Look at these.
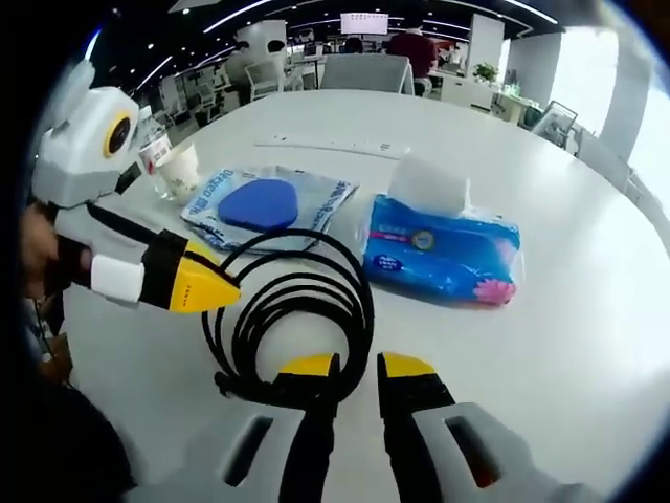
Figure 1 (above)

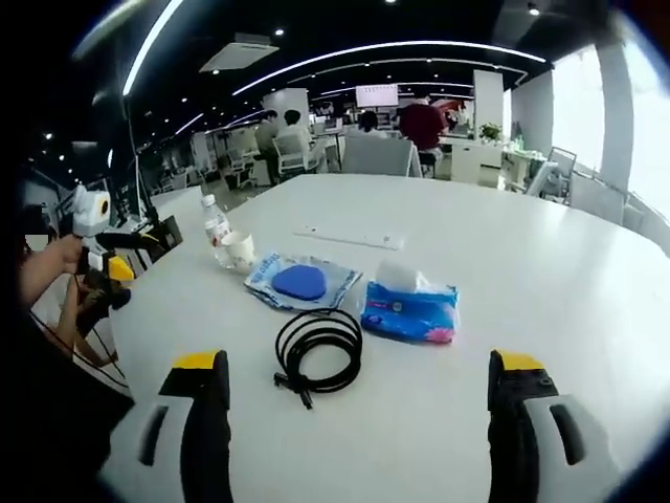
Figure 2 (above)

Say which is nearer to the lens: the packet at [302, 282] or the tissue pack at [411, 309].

The tissue pack

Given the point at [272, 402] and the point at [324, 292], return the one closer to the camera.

The point at [272, 402]

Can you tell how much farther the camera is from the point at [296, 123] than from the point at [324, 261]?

246.1cm

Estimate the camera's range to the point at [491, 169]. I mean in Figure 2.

297.0cm

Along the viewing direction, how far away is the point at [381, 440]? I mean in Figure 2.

18.1cm

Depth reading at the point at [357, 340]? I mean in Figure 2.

29.0cm

